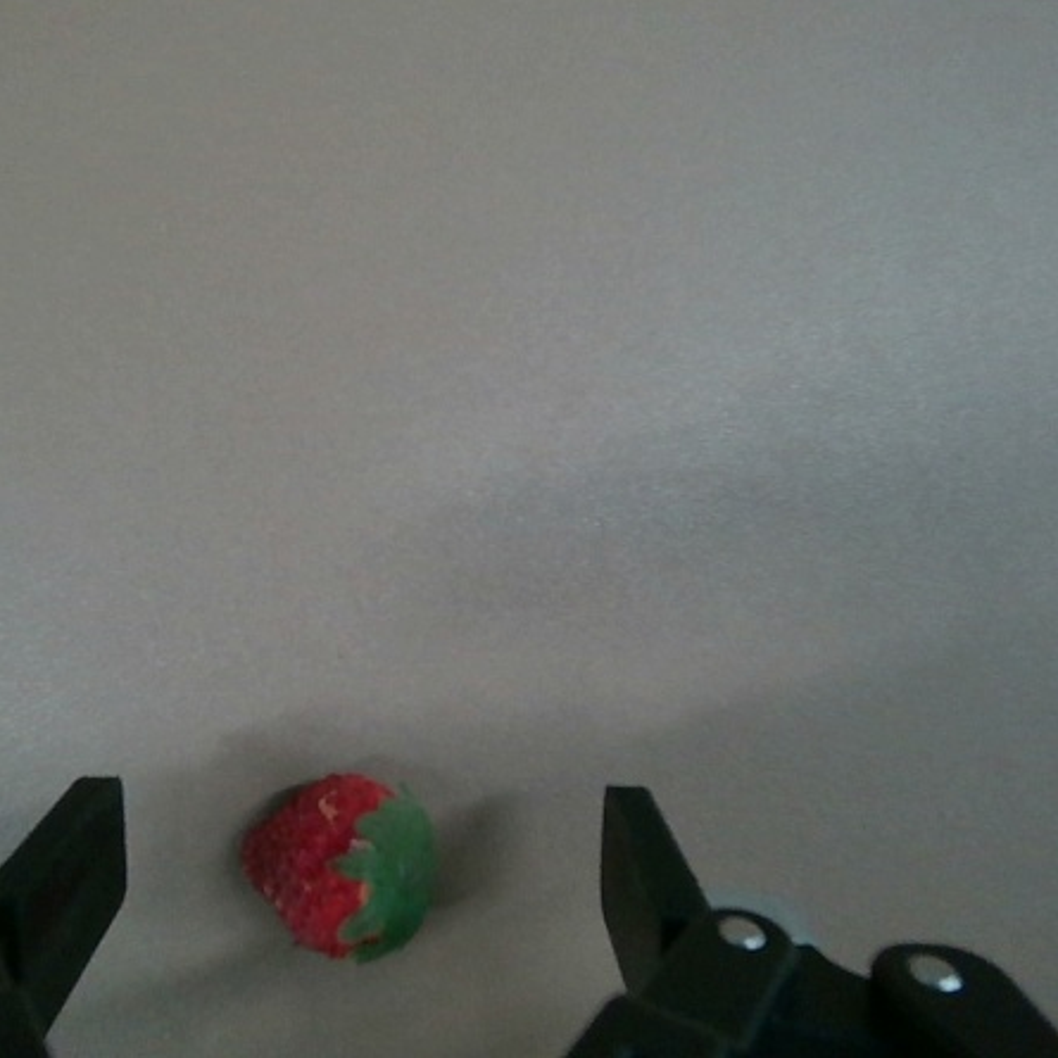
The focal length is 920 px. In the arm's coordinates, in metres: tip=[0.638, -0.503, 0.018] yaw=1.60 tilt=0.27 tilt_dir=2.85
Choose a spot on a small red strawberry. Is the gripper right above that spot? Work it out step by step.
Small red strawberry: pixel (338, 864)
Going straight down, the gripper lands at: (363, 844)
Offset right in the image: about -0.004 m
Offset up in the image: about -0.003 m
Image right, in the arm's axes = (cos(yaw), sin(yaw)) = (cos(1.60), sin(1.60)) = (-0.029, 1.000)
Image up, in the arm's axes = (-sin(yaw), cos(yaw)) = (-1.000, -0.029)
Move = offset right * image right + offset up * image up = -0.004 * (-0.029, 1.000) + (-0.003) * (-1.000, -0.029) = (0.003, -0.004) m
Target = tip + move = (0.638, -0.503) + (0.003, -0.004) = (0.641, -0.507) m
Length of the move = sqrt(0.003^2 + (-0.004)^2) = 0.005 m
Lined up (within 0.02 m)? 0.005 < 0.02, so yes
